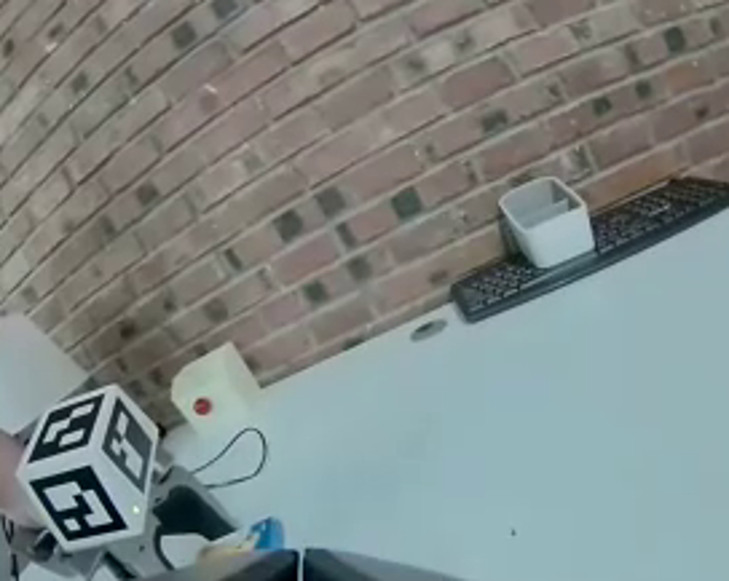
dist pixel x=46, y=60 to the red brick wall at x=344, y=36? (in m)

0.525 meters or so.

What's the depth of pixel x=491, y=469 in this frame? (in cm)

Close to 29.0 centimeters.

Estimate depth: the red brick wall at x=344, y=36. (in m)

Roughly 0.571 meters from the viewpoint.

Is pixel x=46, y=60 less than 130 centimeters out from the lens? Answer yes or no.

yes

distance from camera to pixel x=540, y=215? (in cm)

Depth: 59.0 centimeters.

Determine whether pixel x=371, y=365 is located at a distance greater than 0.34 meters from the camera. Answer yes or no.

yes

